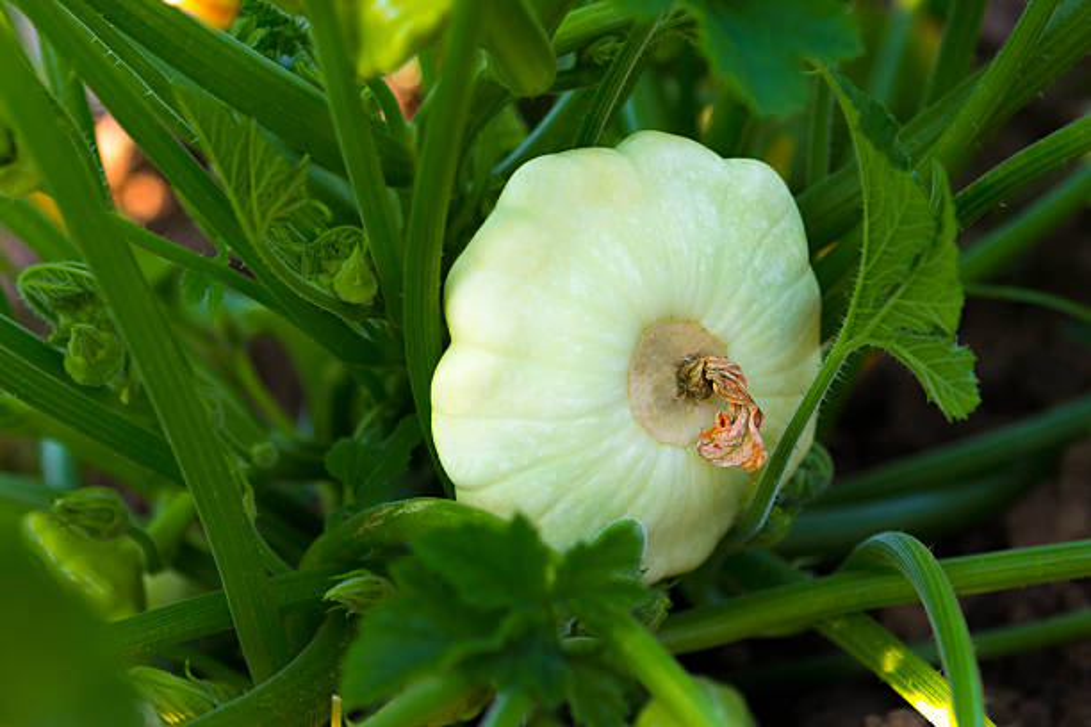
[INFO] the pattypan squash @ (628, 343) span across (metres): 0.12
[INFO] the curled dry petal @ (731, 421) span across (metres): 0.02
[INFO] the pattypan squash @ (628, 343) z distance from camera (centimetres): 53
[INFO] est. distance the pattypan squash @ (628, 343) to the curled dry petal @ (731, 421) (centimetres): 4
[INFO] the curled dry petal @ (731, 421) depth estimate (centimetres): 53
